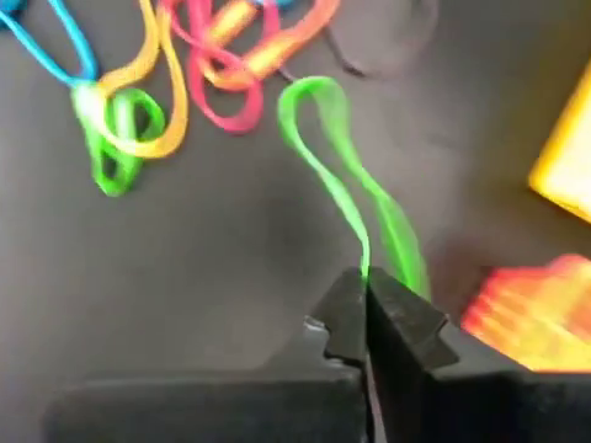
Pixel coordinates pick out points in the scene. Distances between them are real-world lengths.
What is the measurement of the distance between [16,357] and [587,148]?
27.0 cm

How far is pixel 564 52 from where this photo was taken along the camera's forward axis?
174 mm

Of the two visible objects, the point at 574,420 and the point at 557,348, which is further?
the point at 557,348

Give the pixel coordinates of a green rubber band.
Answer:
(341, 172)

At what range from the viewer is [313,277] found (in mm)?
179

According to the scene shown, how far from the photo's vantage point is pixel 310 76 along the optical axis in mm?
173

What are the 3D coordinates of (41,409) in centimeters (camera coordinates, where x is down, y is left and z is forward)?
(8.2, 11.1, 18.1)

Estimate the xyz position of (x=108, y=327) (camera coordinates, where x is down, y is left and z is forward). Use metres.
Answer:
(0.046, 0.081, 0.179)

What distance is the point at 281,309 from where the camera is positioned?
18.0 centimetres

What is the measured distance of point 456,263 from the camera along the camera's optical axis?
180 mm

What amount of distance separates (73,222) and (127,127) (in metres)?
0.048

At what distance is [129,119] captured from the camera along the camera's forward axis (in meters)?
0.166

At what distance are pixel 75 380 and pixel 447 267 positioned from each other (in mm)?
173

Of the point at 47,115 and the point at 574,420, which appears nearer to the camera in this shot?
the point at 574,420

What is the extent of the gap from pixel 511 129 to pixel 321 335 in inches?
6.13

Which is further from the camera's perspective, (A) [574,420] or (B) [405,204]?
(B) [405,204]

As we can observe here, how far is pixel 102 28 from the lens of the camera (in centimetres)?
17.0

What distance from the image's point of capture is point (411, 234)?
0.586 ft
